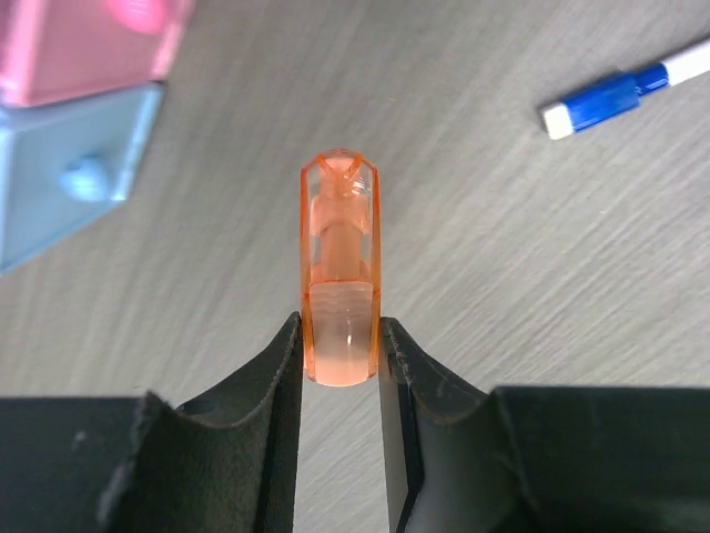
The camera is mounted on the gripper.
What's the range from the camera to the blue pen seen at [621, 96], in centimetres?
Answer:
Maybe 15.3 centimetres.
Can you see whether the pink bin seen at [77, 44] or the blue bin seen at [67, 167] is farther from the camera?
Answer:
The blue bin.
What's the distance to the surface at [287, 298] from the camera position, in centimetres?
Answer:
24.0 centimetres.
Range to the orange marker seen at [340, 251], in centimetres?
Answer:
Around 13.8 centimetres.
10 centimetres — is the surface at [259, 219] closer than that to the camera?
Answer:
No.
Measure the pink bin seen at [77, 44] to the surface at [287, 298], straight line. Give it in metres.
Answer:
roughly 0.144 metres
